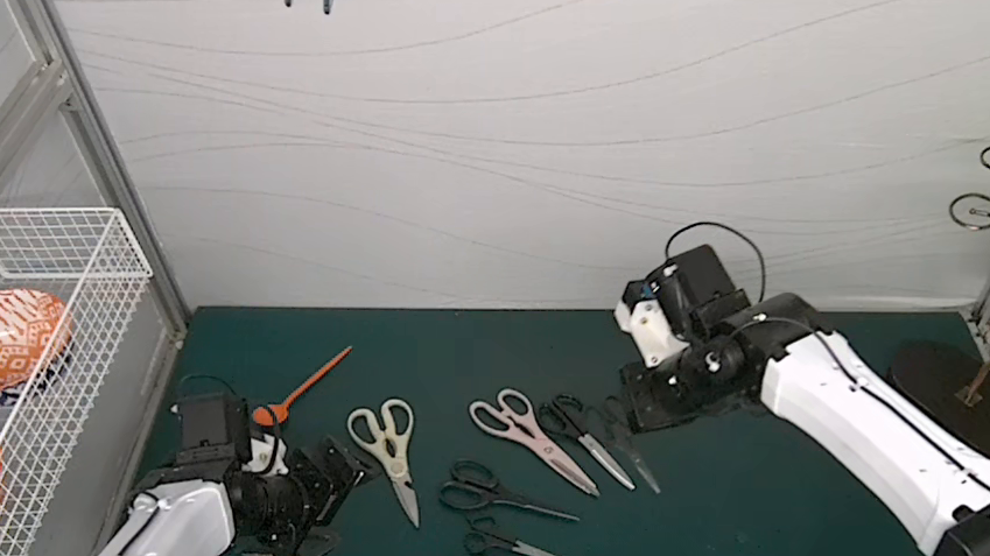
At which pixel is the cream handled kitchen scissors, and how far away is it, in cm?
(387, 430), 109.5 cm
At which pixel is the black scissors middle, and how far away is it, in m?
(471, 487), 1.046 m
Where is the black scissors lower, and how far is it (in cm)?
(485, 535), 100.4 cm
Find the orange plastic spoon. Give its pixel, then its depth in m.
(281, 413), 1.113 m
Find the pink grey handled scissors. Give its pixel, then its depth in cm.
(510, 414), 111.7 cm
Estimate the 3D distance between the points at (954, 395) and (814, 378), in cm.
60.8
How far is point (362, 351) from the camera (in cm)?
119.0
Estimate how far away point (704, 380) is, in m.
0.74
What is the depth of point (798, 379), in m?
0.62
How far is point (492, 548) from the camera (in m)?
1.00
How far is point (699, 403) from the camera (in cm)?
77.3
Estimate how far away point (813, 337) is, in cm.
64.2
